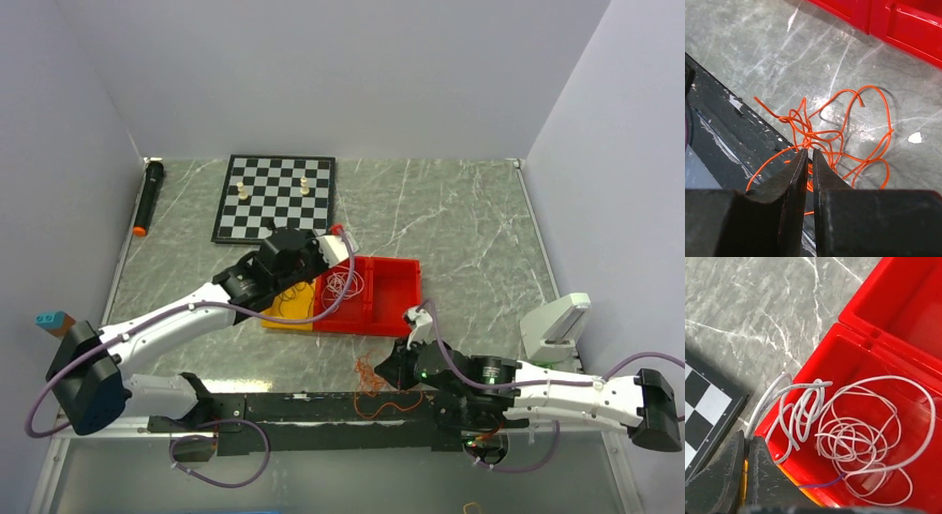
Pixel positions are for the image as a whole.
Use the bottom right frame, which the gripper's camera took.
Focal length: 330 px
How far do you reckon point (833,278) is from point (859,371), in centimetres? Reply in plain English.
Taking depth into account, point (833,278) and point (859,371) are 11.7 cm apart.
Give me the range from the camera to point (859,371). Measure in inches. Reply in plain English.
The z-distance from the camera to point (859,371) is 13.0 in.
